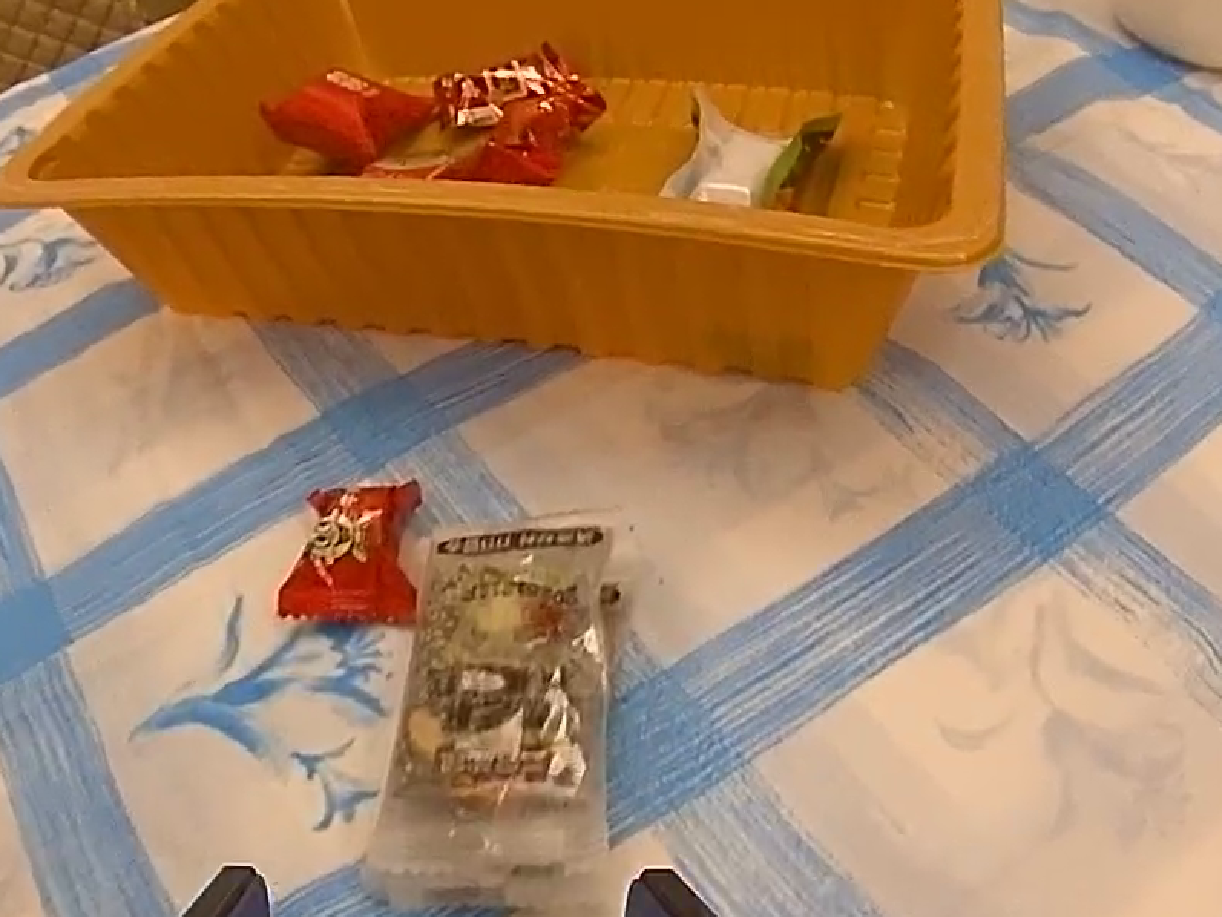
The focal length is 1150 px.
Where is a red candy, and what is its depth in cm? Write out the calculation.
Position in the image: (351, 578)
Opposite edges: (345, 622), (352, 487)
Apparent size = sqrt((352 - 345)**2 + (622 - 487)**2) = 135 px
Physical size ~ 3.1 cm
Distance = focal length * physical size / apparent size = 1150 * 3.1 / 135 = 26.4 cm
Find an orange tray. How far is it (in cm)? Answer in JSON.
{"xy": [862, 19], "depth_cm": 34.1}
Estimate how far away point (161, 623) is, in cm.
27.4
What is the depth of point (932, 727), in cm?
21.6
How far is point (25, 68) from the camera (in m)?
1.022
